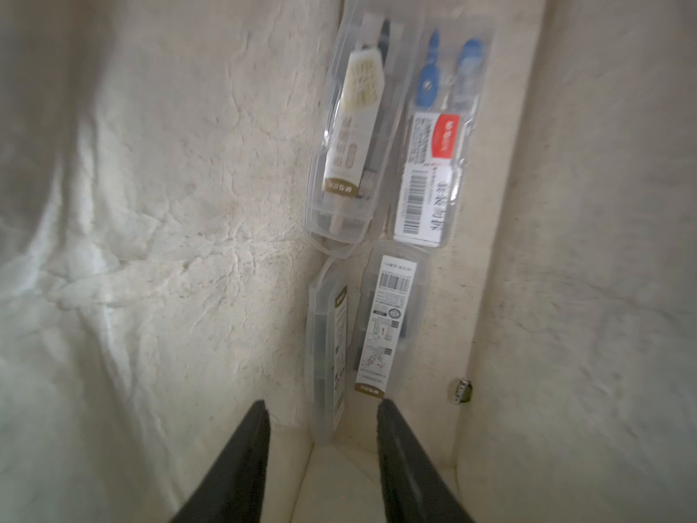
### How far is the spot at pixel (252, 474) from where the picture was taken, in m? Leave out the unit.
0.074

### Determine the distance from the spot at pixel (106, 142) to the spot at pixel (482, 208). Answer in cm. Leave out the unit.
19.6

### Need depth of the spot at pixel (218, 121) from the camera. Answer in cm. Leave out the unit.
11.9

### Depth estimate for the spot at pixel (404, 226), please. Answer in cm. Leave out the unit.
20.4

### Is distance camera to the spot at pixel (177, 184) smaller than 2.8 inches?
no

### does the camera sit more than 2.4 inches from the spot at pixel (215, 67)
yes

